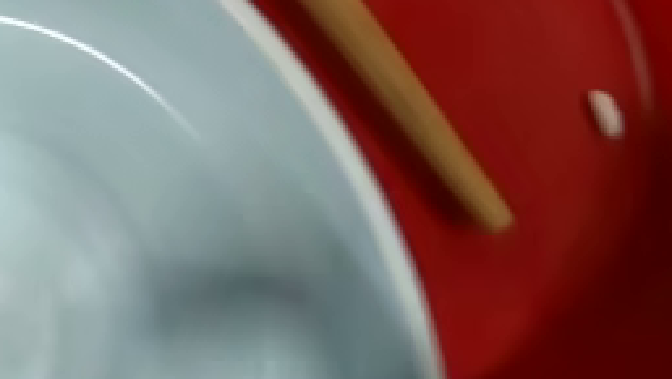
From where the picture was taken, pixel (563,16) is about 11.1 cm away.
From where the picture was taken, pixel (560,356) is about 11.6 cm away.
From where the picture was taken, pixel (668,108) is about 11.1 cm away.
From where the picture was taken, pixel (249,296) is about 11.3 cm away.
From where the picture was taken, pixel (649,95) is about 11.2 cm away.
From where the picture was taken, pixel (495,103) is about 11.3 cm away.
